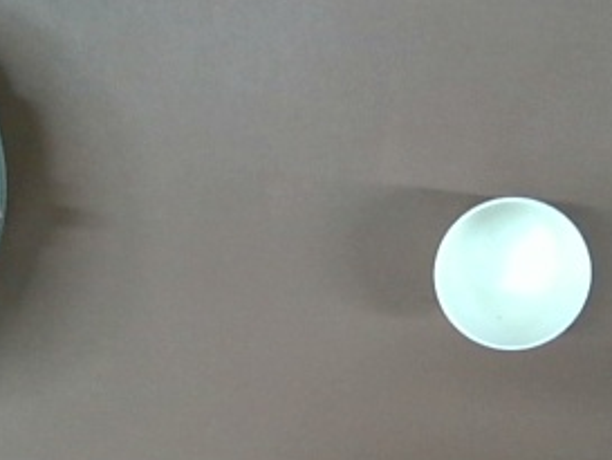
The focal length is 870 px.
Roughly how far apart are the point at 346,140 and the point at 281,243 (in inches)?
2.86

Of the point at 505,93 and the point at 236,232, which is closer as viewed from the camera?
the point at 505,93

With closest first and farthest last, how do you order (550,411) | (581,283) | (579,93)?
(581,283) → (579,93) → (550,411)

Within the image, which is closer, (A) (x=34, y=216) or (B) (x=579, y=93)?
(B) (x=579, y=93)

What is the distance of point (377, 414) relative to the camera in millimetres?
531

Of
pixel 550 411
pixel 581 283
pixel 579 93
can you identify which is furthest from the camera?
pixel 550 411

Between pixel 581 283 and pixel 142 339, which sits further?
pixel 142 339

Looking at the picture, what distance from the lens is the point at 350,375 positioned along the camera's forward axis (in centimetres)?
53.0

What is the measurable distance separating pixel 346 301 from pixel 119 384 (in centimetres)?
15.3

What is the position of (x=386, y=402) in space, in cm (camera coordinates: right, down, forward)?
(5.0, 10.7, 52.9)

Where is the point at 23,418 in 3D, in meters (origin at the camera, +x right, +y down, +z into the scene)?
(-0.178, 0.120, 0.563)

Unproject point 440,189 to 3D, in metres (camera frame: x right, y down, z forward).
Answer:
(0.079, -0.023, 0.505)

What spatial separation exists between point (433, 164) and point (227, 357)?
0.172 meters

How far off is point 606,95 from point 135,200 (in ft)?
0.922

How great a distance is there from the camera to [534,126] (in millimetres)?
492

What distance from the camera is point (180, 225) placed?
0.529m

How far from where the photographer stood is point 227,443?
1.795 feet

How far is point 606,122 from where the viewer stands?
1.592 ft

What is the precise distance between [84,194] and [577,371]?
12.39 inches

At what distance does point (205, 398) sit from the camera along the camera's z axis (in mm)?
544

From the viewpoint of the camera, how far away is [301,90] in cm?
50.6

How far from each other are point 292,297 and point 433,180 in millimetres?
110

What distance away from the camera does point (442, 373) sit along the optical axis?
522 mm
